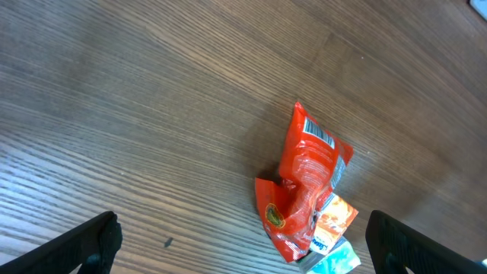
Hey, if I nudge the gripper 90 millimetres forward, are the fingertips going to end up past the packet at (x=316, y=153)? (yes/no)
no
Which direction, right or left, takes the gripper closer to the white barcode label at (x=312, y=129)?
right
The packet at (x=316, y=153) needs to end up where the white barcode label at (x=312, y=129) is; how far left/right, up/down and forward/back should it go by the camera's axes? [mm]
3 millimetres left, 24 millimetres up, 6 millimetres forward
